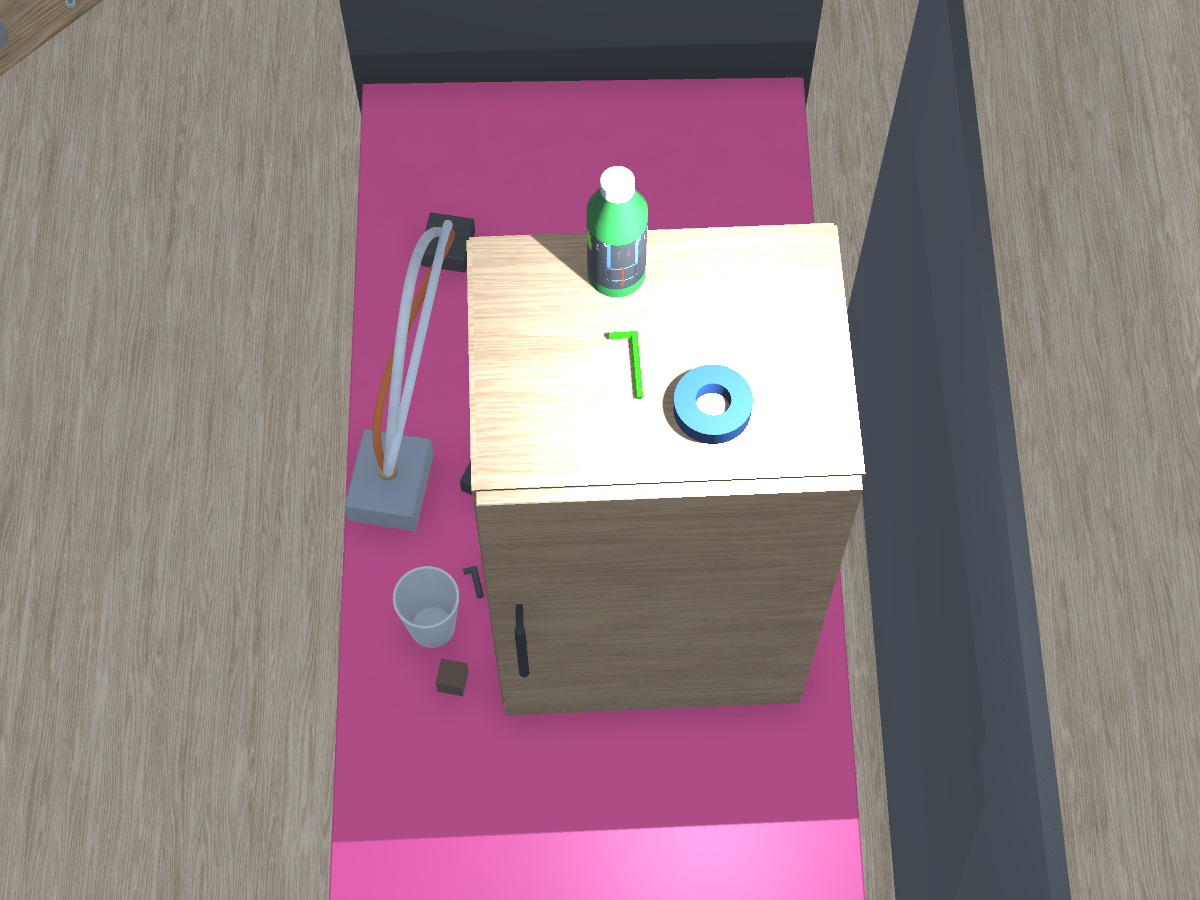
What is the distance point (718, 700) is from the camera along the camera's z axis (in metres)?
2.264

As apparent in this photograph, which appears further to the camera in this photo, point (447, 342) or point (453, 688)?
point (447, 342)

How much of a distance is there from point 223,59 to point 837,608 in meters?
1.764

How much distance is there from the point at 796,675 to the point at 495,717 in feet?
1.172

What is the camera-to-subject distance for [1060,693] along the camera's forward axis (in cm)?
301.1

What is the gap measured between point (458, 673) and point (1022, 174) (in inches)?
64.29

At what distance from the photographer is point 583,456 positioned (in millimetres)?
1750

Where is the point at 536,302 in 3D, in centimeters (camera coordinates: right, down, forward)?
(-5.9, -13.7, 181.7)

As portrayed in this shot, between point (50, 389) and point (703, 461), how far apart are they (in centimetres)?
179.7

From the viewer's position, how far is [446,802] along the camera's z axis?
7.342ft

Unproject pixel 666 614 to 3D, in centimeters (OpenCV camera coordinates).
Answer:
(6.8, 16.8, 199.9)

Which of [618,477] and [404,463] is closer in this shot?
[618,477]

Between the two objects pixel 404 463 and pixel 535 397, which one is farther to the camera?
pixel 404 463

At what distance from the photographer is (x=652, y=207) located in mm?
2579

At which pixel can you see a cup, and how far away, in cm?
(427,605), 233.0 cm

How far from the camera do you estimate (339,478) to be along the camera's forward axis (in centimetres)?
316.7

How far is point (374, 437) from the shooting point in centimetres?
233.3

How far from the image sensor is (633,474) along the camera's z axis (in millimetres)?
1742
